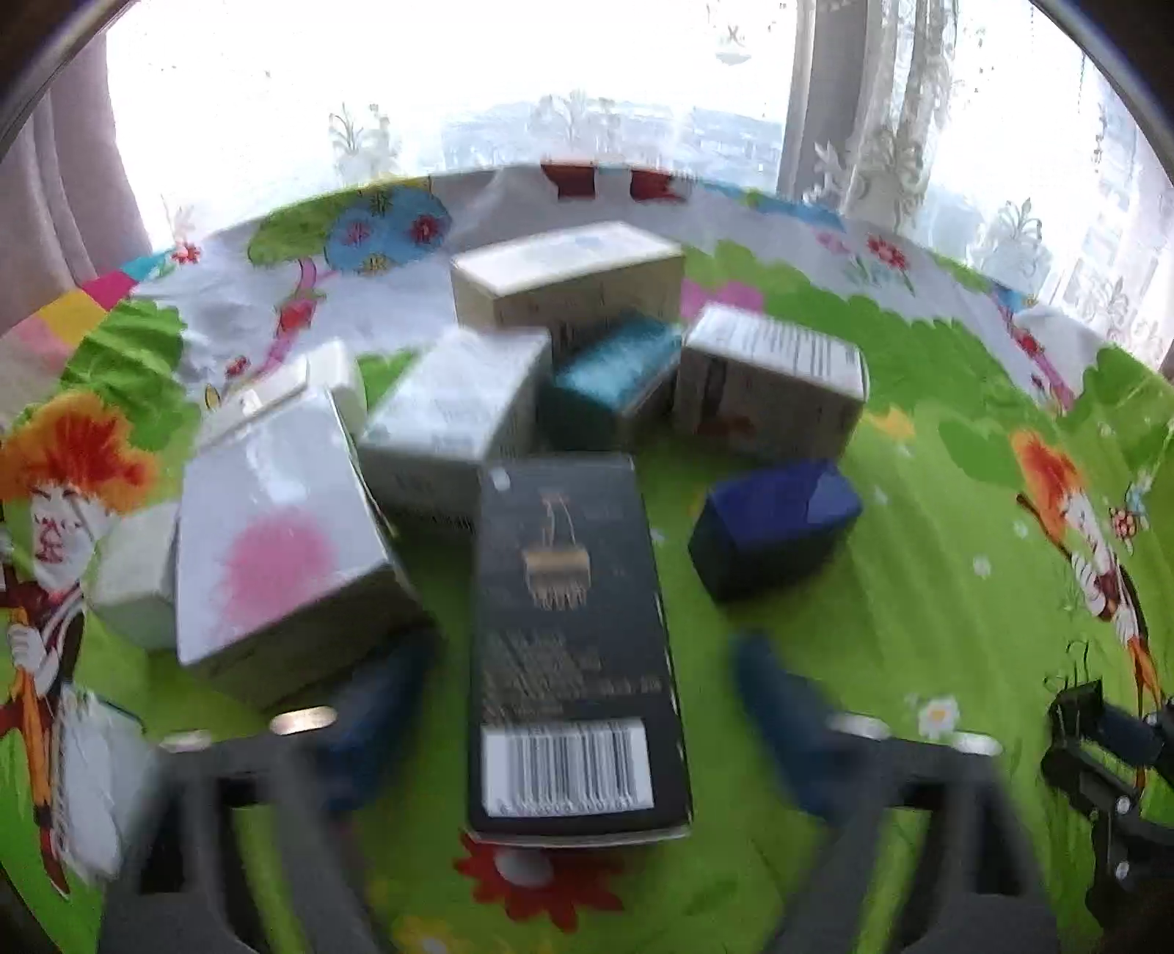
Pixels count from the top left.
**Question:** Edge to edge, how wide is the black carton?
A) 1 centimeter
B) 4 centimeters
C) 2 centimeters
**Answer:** B)

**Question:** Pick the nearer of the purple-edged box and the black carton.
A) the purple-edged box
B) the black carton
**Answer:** B)

